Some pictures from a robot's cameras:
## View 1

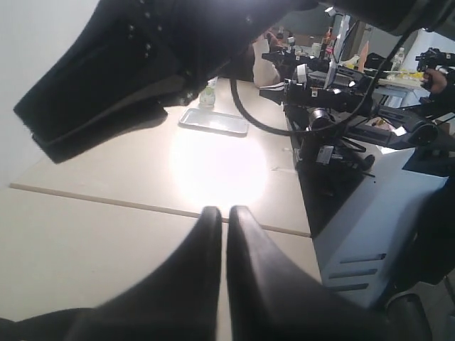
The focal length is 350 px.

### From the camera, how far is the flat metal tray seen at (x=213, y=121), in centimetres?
Maybe 87.1cm.

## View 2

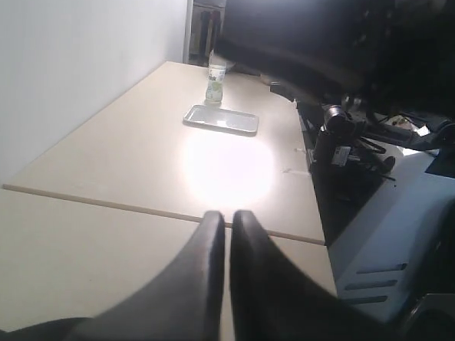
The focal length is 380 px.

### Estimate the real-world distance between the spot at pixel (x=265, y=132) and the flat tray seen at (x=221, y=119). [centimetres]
They're about 10.4cm apart.

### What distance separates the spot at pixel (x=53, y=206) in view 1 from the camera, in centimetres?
Roughly 49.1cm from the viewpoint.

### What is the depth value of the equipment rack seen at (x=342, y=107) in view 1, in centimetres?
That's 68.1cm.

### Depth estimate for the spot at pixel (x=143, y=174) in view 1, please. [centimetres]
That's 60.4cm.

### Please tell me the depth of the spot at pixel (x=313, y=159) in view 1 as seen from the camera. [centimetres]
Estimated at 69.9cm.

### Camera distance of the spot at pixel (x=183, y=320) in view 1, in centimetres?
Roughly 5.3cm from the viewpoint.

